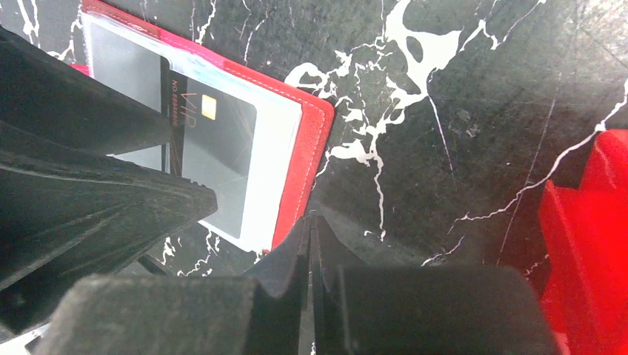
distance from camera to the surface at (127, 78):
7.3 inches
depth at the surface at (60, 214):
4.0 inches
nearer the camera, the surface at (227, 205) or the surface at (268, 45):
the surface at (268, 45)
